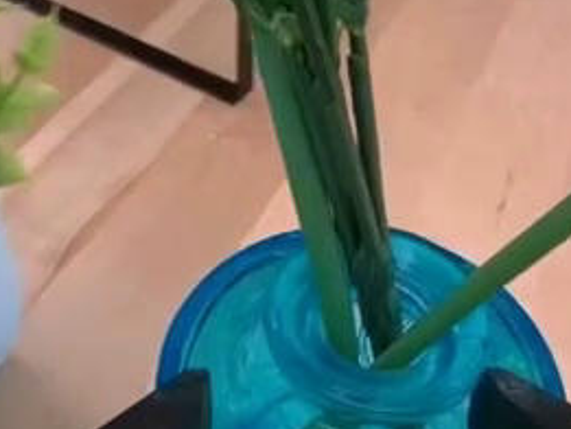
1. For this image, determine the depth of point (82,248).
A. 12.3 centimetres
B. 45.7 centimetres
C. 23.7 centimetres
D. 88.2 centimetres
C.
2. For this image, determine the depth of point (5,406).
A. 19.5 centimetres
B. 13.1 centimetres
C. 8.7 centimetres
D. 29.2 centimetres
A.
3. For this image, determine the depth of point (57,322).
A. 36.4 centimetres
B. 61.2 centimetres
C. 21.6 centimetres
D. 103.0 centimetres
C.
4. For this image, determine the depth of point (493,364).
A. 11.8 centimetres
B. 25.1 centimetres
A.
